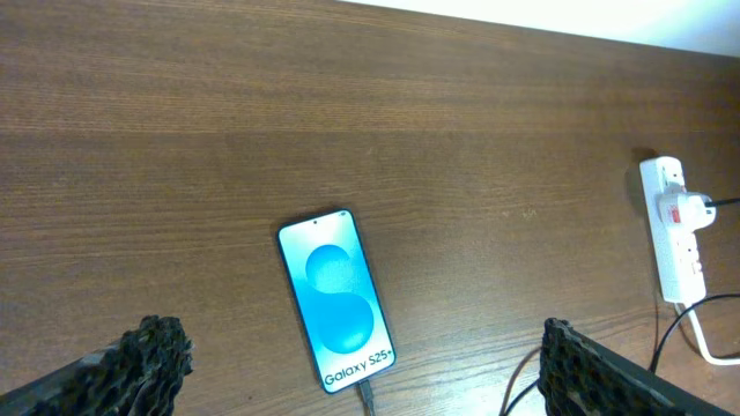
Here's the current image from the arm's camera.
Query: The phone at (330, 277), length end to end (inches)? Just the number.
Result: 6.2
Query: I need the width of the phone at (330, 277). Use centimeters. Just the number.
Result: 7.3
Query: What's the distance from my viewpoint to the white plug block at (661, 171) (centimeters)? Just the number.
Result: 53.6
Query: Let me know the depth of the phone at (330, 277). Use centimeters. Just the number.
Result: 35.0
